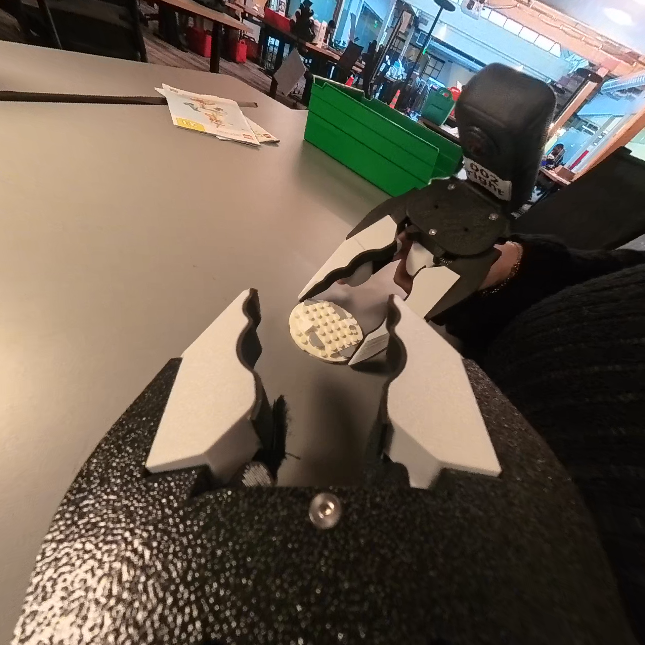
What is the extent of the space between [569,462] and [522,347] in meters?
0.093

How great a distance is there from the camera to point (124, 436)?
0.216 ft

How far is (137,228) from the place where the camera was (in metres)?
0.225

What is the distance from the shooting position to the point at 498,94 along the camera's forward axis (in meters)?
0.131

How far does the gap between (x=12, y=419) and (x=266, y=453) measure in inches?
4.47

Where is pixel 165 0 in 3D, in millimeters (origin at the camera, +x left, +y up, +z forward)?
(1094, 2240, 1880)

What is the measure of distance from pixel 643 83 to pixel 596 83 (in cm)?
64.6

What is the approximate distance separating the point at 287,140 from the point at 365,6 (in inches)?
271.68

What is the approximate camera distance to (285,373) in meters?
0.185

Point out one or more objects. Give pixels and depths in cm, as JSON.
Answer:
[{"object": "black sleeve", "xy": [558, 349], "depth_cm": 17.4}, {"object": "plate", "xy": [324, 331], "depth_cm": 21.6}, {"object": "green bin", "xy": [366, 146], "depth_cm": 50.5}]

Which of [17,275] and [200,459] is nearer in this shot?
[200,459]

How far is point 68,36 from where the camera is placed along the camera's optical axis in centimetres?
136.2

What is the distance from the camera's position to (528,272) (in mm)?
264

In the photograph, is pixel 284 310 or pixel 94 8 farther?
pixel 94 8

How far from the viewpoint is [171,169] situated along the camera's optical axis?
305 mm

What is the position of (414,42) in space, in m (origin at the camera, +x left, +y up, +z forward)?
(-1.573, 4.810, 4.649)

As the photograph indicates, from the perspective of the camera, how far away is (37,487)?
0.109 meters

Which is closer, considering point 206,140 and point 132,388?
point 132,388
